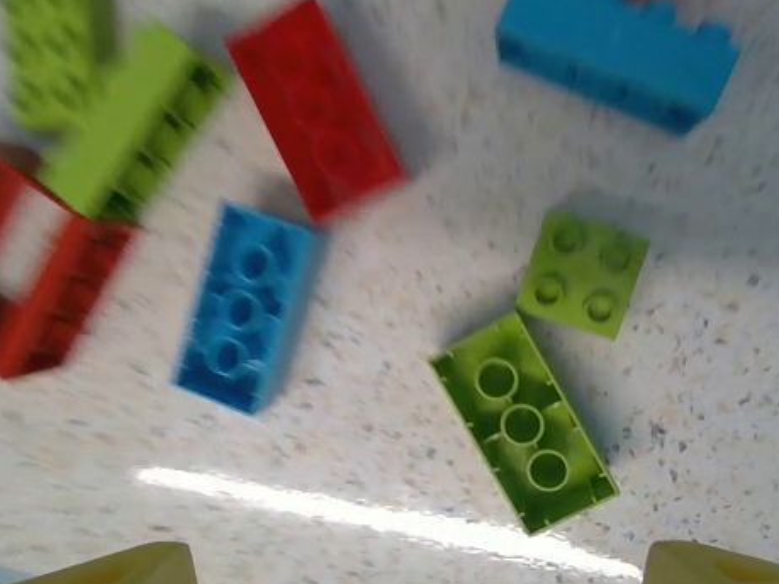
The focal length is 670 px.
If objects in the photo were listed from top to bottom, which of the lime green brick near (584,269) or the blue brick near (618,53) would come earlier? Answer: the blue brick
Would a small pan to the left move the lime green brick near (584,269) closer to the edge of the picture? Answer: yes
